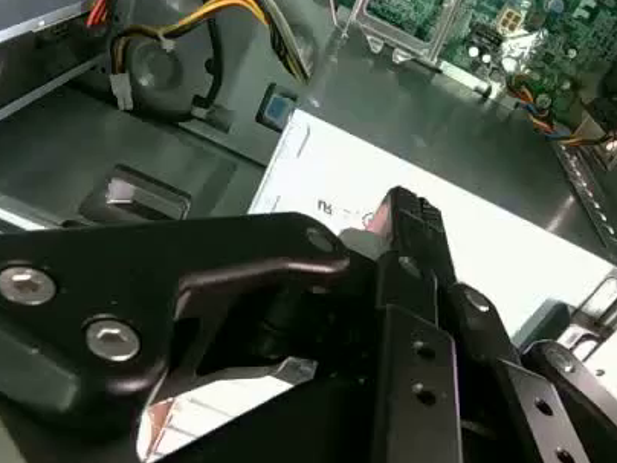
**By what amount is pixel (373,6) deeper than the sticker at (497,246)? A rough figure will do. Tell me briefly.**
Approximately 9 centimetres.

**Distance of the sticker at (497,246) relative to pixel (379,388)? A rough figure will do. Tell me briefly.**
Just about 15 centimetres.

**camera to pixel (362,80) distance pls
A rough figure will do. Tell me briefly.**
Depth: 25 centimetres.

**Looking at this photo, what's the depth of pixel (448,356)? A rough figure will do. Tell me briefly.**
About 9 centimetres.

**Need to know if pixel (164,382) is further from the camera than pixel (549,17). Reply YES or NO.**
NO

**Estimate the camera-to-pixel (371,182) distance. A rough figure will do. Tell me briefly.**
About 21 centimetres from the camera.

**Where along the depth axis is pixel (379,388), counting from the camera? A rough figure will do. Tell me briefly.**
I'd estimate 8 centimetres.

